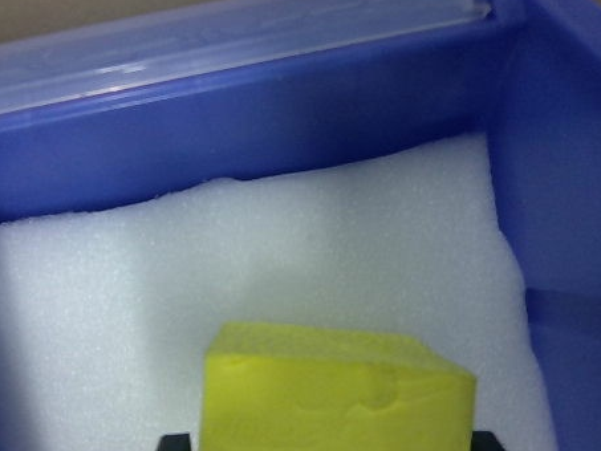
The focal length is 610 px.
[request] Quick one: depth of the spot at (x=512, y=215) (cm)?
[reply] ~18.9 cm
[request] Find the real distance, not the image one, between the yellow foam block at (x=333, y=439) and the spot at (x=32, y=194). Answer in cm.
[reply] ~11.6 cm
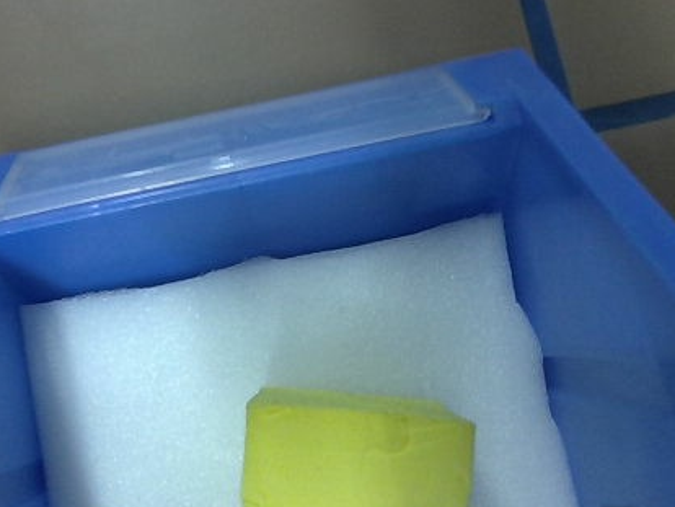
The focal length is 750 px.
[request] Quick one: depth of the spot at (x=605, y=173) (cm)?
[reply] ~19.1 cm
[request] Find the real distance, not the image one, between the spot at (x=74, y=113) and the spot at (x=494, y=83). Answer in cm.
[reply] ~16.2 cm
